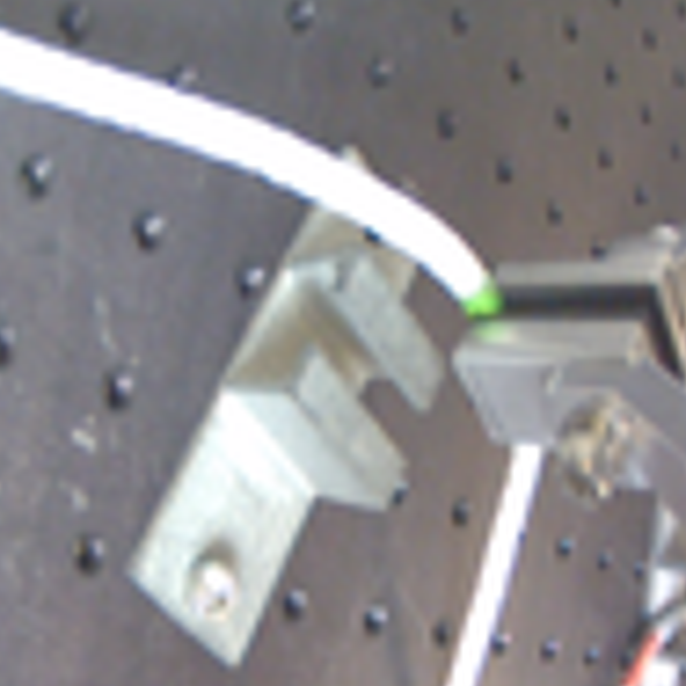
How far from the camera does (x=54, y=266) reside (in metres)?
0.134

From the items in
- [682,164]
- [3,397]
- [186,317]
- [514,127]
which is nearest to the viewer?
[3,397]

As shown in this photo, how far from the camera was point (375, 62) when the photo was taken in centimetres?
18.3

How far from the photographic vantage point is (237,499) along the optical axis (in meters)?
0.155

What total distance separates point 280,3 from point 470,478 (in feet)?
0.337

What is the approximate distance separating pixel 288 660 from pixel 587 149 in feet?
0.506

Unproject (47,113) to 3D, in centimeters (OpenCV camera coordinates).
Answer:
(-5.5, -3.2, 13.3)

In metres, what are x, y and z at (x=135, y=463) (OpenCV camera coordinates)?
(-0.040, 0.017, 0.143)

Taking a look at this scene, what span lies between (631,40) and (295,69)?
15.2 centimetres

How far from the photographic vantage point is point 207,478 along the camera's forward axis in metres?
0.151

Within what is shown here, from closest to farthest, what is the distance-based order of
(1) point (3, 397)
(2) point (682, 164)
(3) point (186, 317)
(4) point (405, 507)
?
(1) point (3, 397) → (3) point (186, 317) → (4) point (405, 507) → (2) point (682, 164)

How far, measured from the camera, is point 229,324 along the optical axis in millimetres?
157

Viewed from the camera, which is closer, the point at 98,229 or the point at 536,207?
the point at 98,229

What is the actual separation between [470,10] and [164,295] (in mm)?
110

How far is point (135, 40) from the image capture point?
144mm

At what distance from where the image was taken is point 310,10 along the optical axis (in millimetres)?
171

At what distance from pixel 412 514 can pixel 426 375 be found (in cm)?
3.9

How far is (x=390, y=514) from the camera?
18.3cm

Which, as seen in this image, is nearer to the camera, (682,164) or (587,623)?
(587,623)

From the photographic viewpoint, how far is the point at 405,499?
18.6 centimetres

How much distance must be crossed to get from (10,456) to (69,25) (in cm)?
6.3

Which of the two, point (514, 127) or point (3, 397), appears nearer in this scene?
point (3, 397)

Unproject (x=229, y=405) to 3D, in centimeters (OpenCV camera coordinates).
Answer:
(-2.3, 0.9, 15.4)
